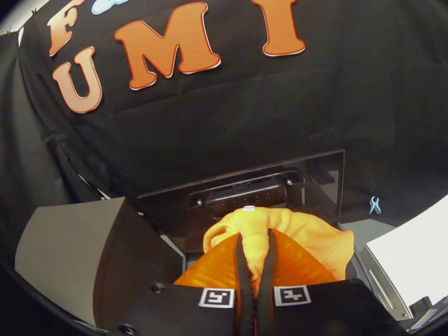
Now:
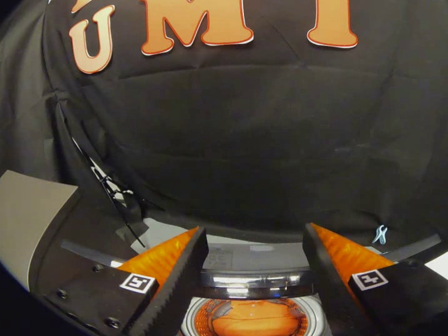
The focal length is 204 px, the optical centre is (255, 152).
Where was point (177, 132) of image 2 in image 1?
[174, 150]
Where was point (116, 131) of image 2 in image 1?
[118, 160]
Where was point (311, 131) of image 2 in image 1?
[284, 127]
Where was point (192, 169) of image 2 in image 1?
[194, 179]
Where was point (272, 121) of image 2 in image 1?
[251, 125]
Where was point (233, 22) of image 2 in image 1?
[201, 50]
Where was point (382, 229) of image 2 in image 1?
[374, 199]
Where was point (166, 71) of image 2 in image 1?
[153, 101]
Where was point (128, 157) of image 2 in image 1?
[134, 181]
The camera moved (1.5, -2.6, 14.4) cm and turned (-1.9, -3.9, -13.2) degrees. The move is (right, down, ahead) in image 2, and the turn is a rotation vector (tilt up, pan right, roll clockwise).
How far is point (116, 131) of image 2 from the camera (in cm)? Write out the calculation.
Match in image 1: (118, 160)
Lens distortion: too large to triangulate
Depth by eye: about 81.5 cm
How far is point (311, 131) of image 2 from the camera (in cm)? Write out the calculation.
Match in image 1: (284, 127)
Lens distortion: small
Without the rotation = (284, 127) rotated by (1.9, 3.9, 13.2) degrees = (304, 129)
Shift in x = 304 - 311 = -7 px, too small to triangulate
Depth by eye: about 70.8 cm
